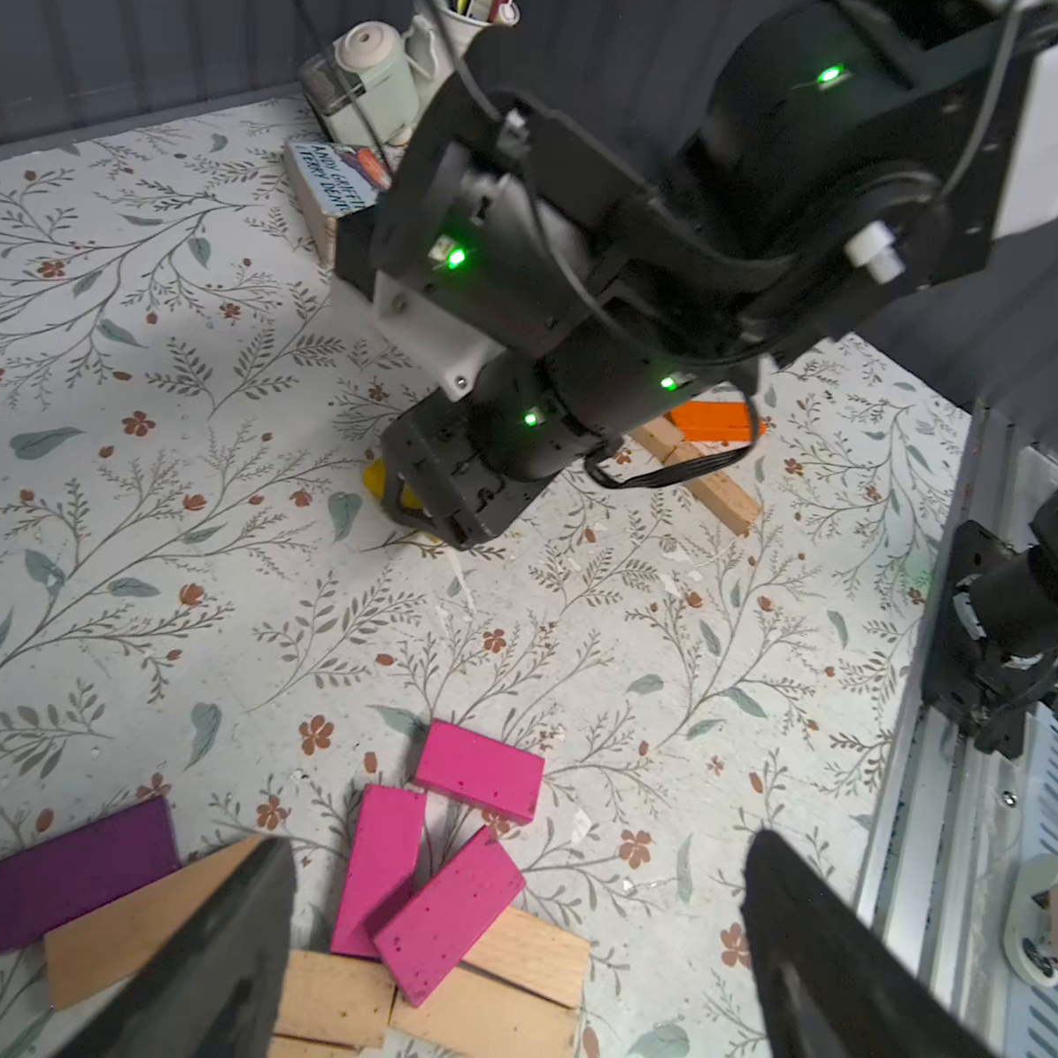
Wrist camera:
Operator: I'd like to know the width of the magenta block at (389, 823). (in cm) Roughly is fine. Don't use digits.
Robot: Three centimetres
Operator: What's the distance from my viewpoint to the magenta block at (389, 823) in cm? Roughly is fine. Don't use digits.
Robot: Twenty-six centimetres
